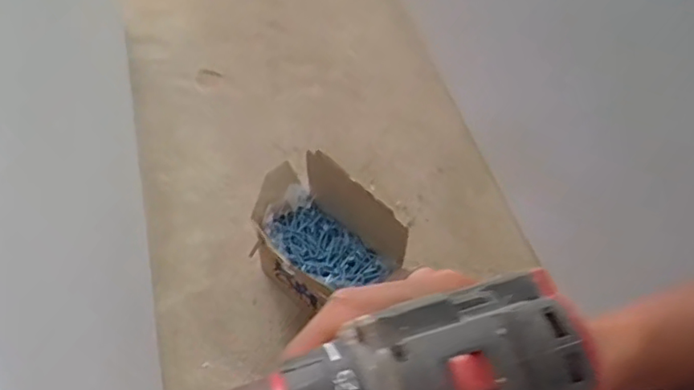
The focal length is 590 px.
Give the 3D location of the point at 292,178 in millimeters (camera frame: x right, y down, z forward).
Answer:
(-73, -23, 799)

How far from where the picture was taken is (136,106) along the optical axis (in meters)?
1.041

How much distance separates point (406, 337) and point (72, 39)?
83.1cm

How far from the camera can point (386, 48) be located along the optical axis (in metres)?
1.200

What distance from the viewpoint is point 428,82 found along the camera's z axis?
1.180 metres

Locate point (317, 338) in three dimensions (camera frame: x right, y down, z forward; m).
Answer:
(-0.011, 0.052, 0.216)

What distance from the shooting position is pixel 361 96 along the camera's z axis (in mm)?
1144

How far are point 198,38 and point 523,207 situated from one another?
2.329 ft

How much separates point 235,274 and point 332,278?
178 mm

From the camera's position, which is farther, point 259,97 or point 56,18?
point 259,97

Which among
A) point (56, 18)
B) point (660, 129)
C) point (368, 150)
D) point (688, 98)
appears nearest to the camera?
point (688, 98)

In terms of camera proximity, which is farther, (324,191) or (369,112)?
(369,112)

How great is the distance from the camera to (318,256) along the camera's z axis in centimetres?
76.2

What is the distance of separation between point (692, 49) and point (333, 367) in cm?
42.0

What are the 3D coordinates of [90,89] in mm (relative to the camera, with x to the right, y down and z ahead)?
(-387, -159, 881)

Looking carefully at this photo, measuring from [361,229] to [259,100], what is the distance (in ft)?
1.365

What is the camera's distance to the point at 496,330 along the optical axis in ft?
0.582

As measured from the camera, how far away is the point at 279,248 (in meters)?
0.744

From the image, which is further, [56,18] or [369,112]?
[369,112]

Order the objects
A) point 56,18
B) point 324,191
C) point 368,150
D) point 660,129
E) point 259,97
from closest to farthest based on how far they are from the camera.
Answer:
point 660,129
point 324,191
point 56,18
point 368,150
point 259,97

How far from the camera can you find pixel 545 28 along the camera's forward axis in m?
0.602

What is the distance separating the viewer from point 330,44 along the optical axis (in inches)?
44.84

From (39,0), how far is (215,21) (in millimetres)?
467
